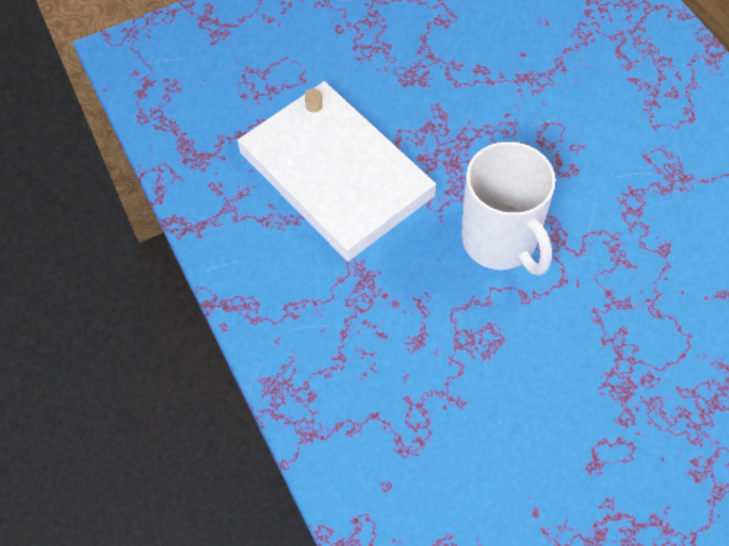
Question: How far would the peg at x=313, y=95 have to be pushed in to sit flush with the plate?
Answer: 17 mm.

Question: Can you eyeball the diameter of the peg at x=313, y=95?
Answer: 17 mm.

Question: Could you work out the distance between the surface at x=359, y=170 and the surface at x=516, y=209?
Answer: 154 mm.

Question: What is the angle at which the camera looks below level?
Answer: 62°.

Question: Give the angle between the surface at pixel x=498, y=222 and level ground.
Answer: 90°.

